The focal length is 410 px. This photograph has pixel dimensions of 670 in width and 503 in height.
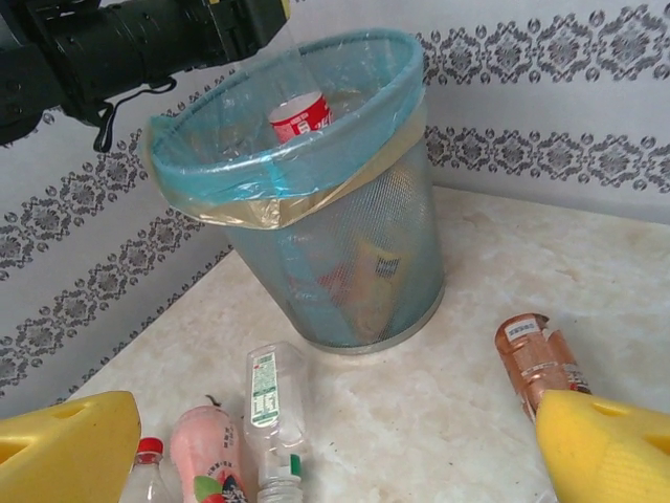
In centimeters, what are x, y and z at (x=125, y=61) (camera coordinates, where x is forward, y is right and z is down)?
(29.5, -15.2, -14.1)

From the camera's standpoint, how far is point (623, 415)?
0.252 ft

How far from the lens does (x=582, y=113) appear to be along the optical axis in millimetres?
470

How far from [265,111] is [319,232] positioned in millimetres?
215

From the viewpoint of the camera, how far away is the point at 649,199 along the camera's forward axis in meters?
0.48

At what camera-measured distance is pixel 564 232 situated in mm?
520

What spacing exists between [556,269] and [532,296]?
0.05 m

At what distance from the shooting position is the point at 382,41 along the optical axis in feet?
1.37

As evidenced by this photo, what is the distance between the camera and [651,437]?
70 mm

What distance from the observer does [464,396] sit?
16.15 inches

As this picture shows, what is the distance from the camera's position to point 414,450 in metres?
0.39

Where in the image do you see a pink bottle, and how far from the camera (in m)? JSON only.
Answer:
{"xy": [209, 466], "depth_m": 0.378}

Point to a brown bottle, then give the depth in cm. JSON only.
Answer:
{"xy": [534, 356], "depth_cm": 35.4}

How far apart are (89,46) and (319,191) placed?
0.18 metres

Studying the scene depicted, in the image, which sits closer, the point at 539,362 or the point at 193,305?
the point at 539,362

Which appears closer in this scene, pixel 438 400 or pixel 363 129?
pixel 363 129

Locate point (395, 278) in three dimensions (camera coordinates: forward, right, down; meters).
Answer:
(0.417, 0.061, 0.022)

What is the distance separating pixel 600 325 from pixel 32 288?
2.393 ft

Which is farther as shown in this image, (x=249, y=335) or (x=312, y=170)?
(x=249, y=335)
